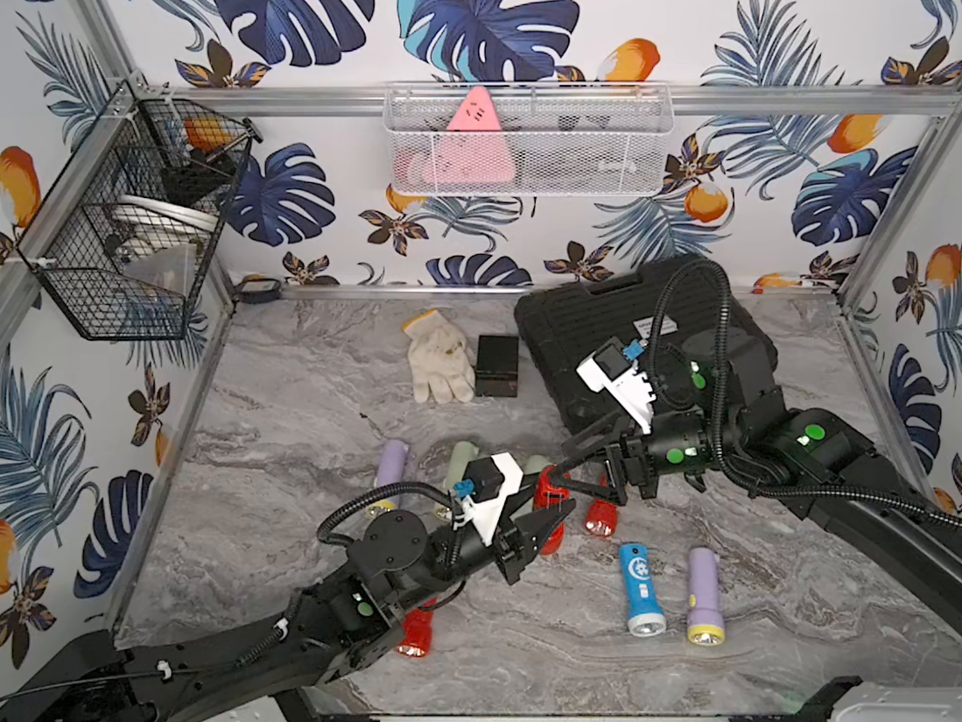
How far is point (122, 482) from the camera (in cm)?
95.3
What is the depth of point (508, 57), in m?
0.923
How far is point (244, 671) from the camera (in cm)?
50.6
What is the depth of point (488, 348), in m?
1.110
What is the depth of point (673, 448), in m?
0.613
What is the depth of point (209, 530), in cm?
94.3
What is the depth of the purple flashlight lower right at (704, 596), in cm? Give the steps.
Real size ≈ 13.2 cm
Edges: (704, 544), (704, 647)
Size in pixels = 647 − 544 = 103 px
Focal length ≈ 650 px
Depth = focal length × real size ÷ size in pixels = 650 × 13.2 ÷ 103 = 83.3 cm
